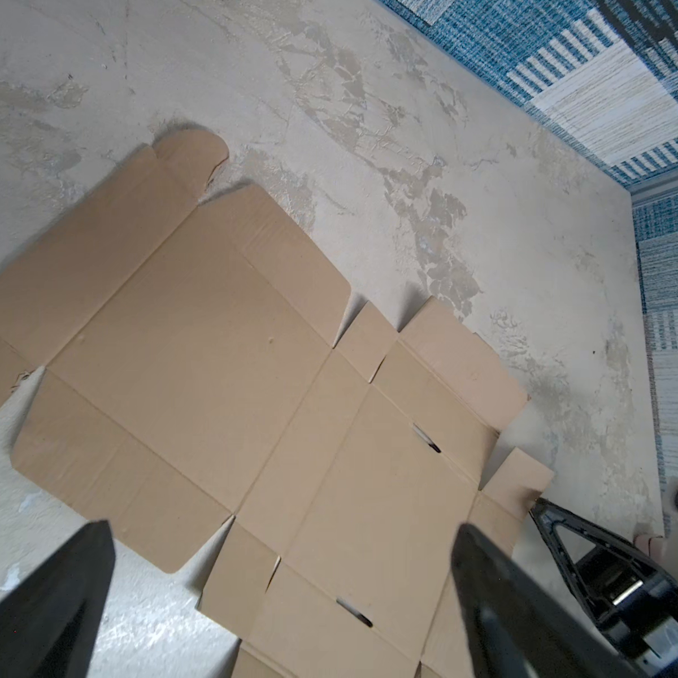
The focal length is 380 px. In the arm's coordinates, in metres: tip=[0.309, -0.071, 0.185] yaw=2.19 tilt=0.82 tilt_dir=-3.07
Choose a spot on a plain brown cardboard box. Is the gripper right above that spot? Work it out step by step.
Plain brown cardboard box: at (205, 411)
Where the gripper would land: (154, 467)
Offset right in the picture ≈ 0.030 m
Offset up in the picture ≈ 0.032 m
Picture right, in the arm's axes = (cos(yaw), sin(yaw)) = (cos(2.19), sin(2.19)) = (-0.580, 0.814)
Picture up, in the arm's axes = (-sin(yaw), cos(yaw)) = (-0.814, -0.580)
Move = offset right · picture right + offset up · picture up = 0.030 · (-0.580, 0.814) + 0.032 · (-0.814, -0.580) = (-0.043, 0.006) m
Target = tip + move = (0.309, -0.071) + (-0.043, 0.006) = (0.266, -0.065) m
Distance to move = √((-0.043)² + 0.006²) = 0.043 m
Lined up (within 0.02 m)? 0.043 ≥ 0.02, so no
